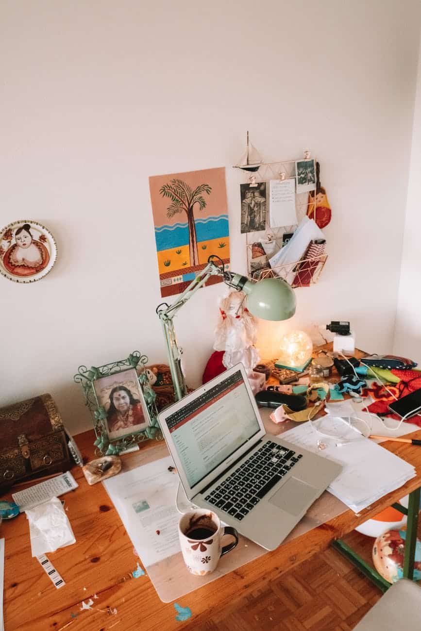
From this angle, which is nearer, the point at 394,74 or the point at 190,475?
the point at 190,475

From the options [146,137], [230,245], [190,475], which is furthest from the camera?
[230,245]

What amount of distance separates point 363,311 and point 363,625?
1272 mm

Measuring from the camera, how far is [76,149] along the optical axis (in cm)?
124

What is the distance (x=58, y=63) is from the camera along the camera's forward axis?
116cm

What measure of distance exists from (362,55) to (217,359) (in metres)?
1.22

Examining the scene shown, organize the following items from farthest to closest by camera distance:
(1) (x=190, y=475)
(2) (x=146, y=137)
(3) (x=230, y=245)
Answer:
1. (3) (x=230, y=245)
2. (2) (x=146, y=137)
3. (1) (x=190, y=475)

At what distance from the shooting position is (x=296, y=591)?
172 centimetres

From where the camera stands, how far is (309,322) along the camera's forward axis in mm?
1882

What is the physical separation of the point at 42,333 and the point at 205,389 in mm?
516

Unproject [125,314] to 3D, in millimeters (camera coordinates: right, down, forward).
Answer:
(-271, -2, 1448)

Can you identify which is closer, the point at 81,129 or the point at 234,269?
the point at 81,129

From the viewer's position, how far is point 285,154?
1589mm

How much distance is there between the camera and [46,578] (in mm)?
978

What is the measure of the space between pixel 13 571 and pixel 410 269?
187 cm

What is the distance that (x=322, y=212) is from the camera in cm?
173

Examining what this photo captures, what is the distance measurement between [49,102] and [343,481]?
1228mm

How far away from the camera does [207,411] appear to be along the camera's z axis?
3.92ft

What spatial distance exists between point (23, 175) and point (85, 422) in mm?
775

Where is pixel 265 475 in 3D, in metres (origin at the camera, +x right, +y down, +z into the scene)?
(0.14, 0.41, 1.18)

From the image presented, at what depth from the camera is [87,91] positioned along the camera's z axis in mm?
1211

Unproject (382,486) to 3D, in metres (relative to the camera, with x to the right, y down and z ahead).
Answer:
(0.43, 0.42, 1.13)

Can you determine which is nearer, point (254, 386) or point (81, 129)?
point (81, 129)
